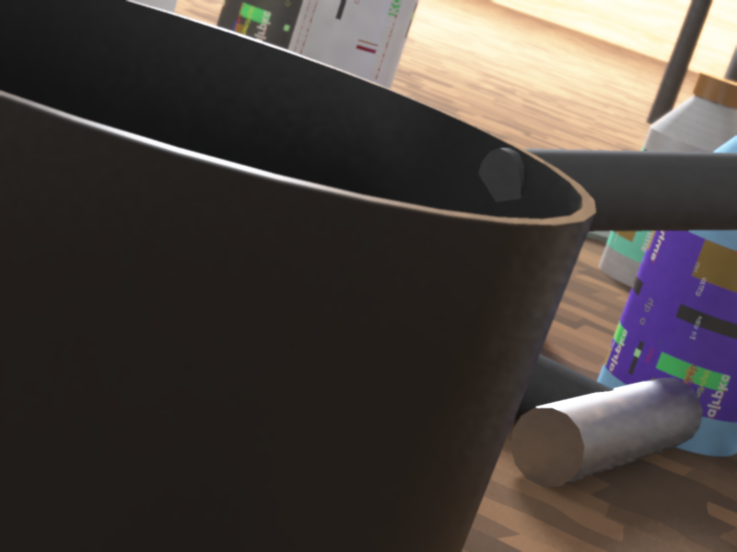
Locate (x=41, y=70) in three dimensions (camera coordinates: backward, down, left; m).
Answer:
(-0.433, -0.058, 0.092)

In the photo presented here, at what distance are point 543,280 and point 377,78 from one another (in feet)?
1.41

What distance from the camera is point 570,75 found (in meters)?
2.42

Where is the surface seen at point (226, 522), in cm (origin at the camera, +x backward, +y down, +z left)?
(-27.7, 4.4, 2.6)

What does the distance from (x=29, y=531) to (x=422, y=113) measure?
193mm

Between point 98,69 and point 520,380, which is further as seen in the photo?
point 98,69

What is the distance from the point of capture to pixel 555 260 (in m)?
0.31

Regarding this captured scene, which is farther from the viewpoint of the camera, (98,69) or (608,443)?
(608,443)

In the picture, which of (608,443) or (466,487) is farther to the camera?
(608,443)

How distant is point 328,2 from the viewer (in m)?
0.72

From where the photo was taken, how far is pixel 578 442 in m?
0.50

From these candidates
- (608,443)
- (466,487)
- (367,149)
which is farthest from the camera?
(608,443)

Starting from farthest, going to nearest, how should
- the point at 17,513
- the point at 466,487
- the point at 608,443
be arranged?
the point at 608,443, the point at 466,487, the point at 17,513

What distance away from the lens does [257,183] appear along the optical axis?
256mm

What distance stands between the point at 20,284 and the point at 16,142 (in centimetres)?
2.4

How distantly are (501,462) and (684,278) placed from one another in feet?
0.41

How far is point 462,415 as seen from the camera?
0.30 m

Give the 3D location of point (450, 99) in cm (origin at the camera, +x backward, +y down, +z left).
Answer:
(-154.4, -17.7, -8.3)

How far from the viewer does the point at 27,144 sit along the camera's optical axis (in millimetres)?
251

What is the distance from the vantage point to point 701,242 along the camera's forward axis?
1.941 ft

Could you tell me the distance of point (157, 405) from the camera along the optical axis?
0.870 ft

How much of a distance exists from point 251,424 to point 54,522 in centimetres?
3.8
